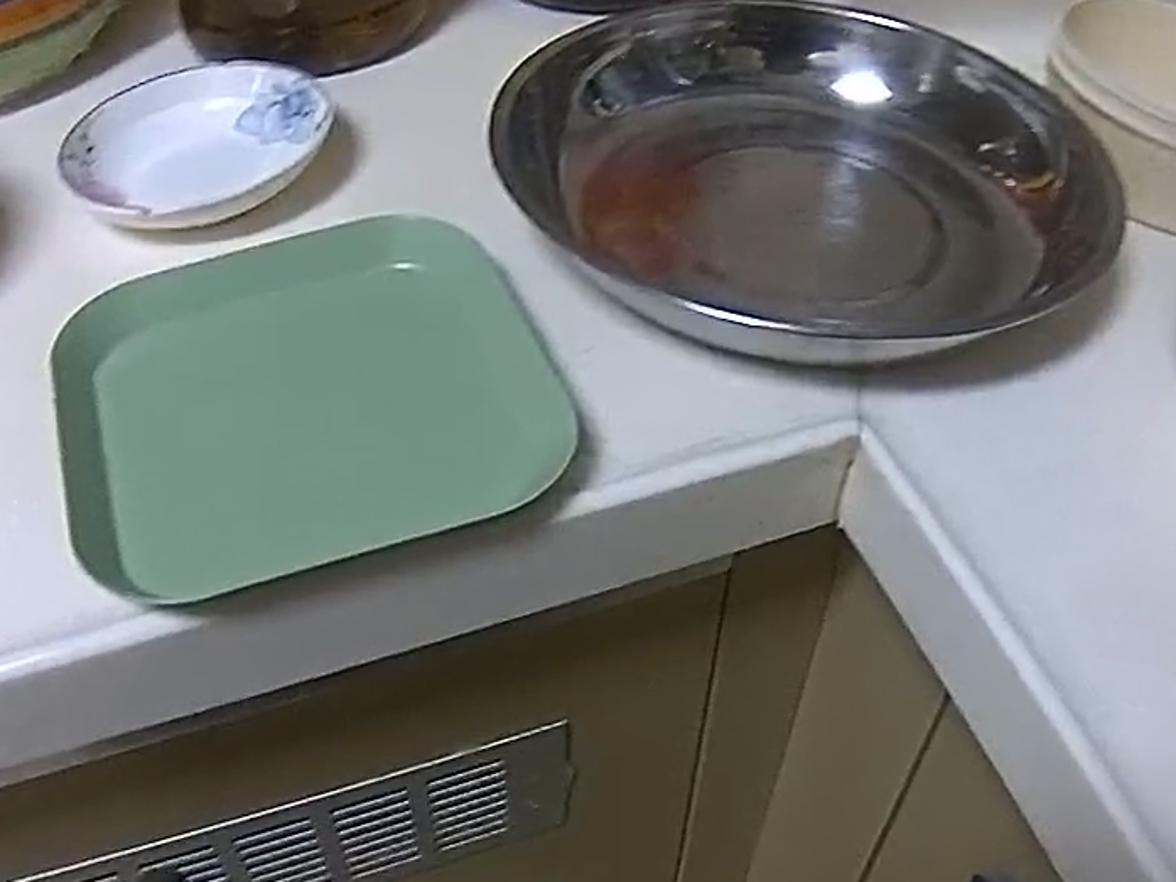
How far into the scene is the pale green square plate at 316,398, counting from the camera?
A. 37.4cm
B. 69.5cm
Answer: A.
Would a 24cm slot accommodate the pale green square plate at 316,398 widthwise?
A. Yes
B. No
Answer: A.
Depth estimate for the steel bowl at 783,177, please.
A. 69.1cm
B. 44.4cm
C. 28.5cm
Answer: B.
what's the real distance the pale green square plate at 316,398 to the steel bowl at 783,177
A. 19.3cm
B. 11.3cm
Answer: A.
